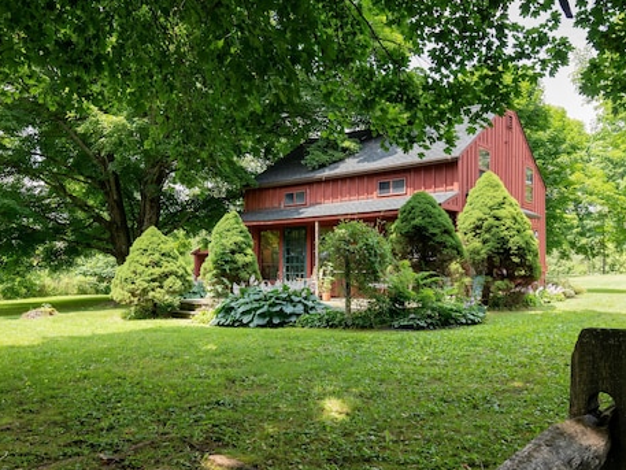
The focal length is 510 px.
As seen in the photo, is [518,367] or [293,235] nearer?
[518,367]

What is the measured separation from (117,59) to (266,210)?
17.1 m

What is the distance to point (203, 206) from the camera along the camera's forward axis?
25.0 m

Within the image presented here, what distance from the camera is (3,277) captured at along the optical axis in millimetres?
25883

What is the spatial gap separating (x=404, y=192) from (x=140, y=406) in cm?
1430

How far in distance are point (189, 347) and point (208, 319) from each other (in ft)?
15.4

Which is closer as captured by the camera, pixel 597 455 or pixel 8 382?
pixel 597 455

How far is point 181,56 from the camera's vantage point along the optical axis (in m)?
6.25

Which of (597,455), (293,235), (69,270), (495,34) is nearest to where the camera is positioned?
(597,455)

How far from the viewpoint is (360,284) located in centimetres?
1241

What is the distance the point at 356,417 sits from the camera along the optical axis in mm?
5219

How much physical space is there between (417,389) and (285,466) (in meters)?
2.60

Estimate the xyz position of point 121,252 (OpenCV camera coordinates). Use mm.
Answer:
(-8374, 760, 22913)

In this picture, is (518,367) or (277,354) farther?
(277,354)

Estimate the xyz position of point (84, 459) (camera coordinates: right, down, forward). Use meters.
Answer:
(-1.85, 1.82, 4.33)

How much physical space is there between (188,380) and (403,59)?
513 cm

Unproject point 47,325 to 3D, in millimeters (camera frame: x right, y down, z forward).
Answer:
(-7224, 2453, 14453)

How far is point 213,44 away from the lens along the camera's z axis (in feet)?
18.0

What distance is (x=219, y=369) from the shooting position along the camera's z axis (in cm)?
771

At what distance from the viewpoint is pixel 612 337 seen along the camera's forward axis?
139 centimetres

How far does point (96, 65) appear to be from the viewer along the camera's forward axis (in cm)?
618

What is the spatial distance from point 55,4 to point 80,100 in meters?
1.33

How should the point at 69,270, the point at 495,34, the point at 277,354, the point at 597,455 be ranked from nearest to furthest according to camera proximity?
1. the point at 597,455
2. the point at 495,34
3. the point at 277,354
4. the point at 69,270
